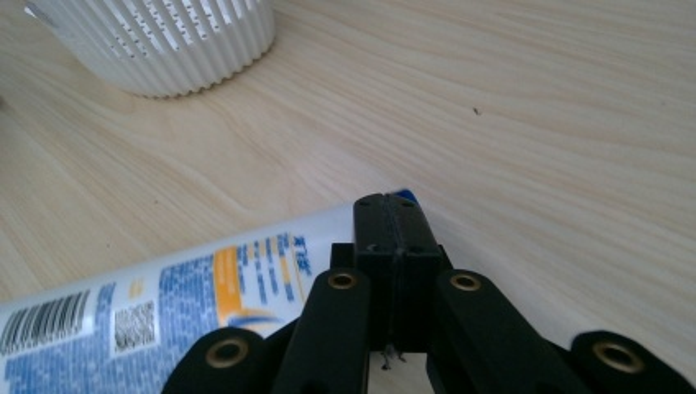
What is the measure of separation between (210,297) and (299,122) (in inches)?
4.69

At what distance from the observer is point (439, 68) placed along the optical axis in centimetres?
20.5

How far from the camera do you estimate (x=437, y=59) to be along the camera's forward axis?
20.9 cm

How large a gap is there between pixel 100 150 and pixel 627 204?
266 millimetres

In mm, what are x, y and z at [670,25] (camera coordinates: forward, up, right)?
(201, 97, 182)

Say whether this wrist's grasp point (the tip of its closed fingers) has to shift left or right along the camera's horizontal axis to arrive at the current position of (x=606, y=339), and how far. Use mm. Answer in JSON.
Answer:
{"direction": "right", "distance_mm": 33}

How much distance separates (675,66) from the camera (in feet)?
0.605

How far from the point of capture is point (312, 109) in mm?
200

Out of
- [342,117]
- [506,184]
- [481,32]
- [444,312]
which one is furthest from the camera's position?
[481,32]

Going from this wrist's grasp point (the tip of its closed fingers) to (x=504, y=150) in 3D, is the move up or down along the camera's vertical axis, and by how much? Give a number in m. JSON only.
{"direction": "up", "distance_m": 0.029}

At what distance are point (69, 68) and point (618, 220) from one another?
340 millimetres

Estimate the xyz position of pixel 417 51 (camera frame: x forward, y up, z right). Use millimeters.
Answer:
(215, 88, 42)

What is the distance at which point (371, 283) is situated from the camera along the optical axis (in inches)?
3.04

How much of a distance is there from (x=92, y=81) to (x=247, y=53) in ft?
0.379

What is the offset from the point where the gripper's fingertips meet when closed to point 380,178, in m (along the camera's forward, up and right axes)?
(0.058, 0.015, 0.007)

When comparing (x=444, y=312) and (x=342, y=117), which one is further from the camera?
(x=342, y=117)

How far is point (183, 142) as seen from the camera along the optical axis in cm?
19.9

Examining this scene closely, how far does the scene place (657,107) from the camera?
172 mm

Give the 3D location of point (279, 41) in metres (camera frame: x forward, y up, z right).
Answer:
(0.236, 0.103, -0.045)

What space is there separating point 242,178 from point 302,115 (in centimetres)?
4.9

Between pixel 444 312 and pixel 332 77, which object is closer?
pixel 444 312

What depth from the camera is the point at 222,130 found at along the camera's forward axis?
0.655 ft

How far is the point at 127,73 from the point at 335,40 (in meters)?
0.125

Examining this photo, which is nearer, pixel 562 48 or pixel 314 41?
pixel 562 48

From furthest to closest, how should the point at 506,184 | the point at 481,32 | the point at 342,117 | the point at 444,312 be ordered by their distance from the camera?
the point at 481,32
the point at 342,117
the point at 506,184
the point at 444,312

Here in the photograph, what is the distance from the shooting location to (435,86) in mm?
198

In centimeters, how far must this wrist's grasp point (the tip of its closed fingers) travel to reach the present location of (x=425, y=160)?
7.1
